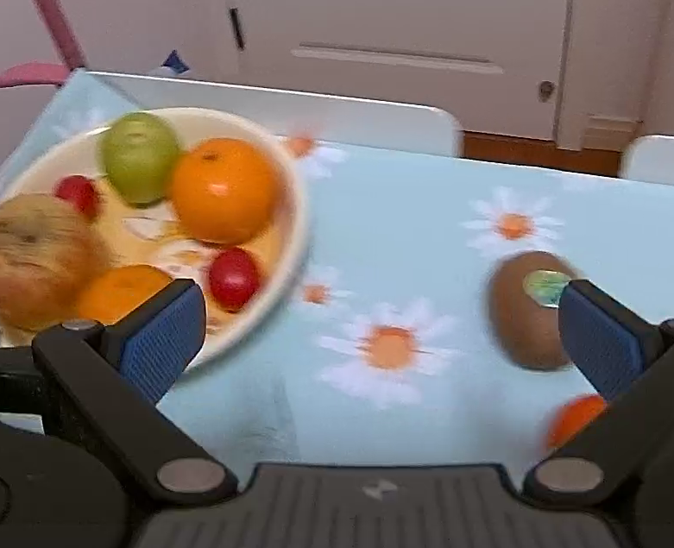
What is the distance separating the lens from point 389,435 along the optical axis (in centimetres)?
29.6

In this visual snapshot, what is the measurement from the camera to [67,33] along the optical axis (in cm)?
55.4

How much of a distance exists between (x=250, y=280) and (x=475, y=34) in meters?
1.13

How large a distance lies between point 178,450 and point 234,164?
286 millimetres

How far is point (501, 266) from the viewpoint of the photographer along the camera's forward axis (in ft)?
1.02

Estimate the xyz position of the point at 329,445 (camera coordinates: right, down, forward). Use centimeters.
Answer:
(-0.4, 8.1, 29.6)

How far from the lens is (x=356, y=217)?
378 millimetres

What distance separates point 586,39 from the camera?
3.939 ft

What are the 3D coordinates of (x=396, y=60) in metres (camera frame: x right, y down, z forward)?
(0.135, -0.483, 1.404)

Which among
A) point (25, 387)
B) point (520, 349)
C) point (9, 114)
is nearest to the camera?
point (25, 387)

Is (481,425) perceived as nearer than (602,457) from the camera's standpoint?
No

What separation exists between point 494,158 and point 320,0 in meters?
0.54

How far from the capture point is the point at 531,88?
1347 millimetres

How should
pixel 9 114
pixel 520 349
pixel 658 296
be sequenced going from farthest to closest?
1. pixel 9 114
2. pixel 658 296
3. pixel 520 349

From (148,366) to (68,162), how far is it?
334 millimetres

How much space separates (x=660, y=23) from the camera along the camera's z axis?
3.648ft

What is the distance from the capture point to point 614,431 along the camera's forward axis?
0.07 m

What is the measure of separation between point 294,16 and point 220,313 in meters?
1.21

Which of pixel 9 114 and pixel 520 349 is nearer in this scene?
pixel 520 349

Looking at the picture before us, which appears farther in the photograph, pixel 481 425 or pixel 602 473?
pixel 481 425

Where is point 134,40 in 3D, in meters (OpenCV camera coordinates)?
(-0.419, -0.456, 1.199)

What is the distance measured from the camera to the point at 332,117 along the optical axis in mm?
399

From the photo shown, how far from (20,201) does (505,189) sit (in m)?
0.28
